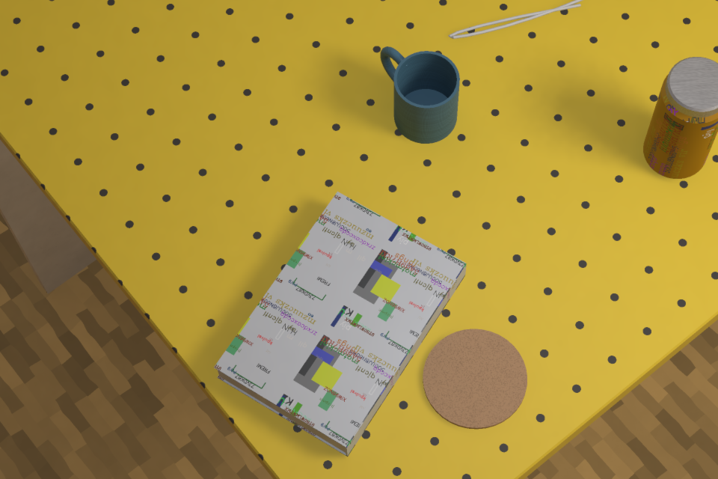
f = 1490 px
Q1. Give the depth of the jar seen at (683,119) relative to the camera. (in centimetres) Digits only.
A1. 143

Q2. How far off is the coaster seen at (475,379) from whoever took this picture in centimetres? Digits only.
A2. 145

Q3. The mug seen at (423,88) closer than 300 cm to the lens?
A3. yes

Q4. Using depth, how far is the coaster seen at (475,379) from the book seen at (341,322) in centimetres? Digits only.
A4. 14

